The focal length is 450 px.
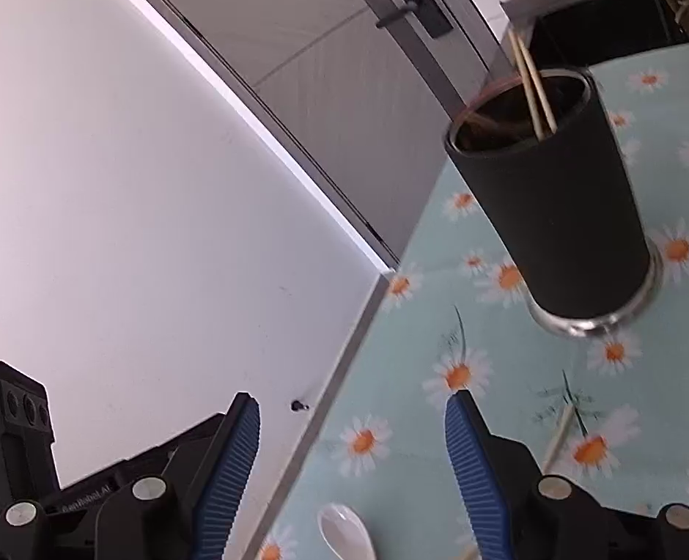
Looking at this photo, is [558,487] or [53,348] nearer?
[558,487]

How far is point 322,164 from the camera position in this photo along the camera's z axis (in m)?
1.698

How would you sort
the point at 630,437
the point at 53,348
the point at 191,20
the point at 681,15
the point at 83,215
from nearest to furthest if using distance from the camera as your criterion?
the point at 630,437 < the point at 681,15 < the point at 53,348 < the point at 83,215 < the point at 191,20

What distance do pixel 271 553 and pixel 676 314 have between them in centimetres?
37.8

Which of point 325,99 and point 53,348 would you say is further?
point 325,99

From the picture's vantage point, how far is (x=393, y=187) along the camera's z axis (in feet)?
5.392

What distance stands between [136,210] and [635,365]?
142.1 cm

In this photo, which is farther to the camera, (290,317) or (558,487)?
(290,317)

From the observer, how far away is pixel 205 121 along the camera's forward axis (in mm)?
1517

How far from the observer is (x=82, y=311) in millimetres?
1200

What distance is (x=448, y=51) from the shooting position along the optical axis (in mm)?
1115

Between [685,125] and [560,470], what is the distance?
1.219ft

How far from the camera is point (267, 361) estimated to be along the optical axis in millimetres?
1639

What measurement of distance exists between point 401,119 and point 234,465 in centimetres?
142.3

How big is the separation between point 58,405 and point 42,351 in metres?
0.170

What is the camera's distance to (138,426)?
4.220 feet

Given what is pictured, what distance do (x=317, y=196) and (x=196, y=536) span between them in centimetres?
180.5

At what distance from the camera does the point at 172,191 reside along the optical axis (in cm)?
143.0

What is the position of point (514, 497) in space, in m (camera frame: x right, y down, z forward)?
(0.032, 0.041, 0.074)

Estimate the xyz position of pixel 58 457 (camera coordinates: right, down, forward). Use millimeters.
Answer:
(-870, 531, 1085)

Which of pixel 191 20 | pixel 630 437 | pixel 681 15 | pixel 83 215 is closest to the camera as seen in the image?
pixel 630 437

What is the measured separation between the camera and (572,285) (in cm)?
27.8

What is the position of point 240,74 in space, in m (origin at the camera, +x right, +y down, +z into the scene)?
(-0.377, -0.743, 1.478)
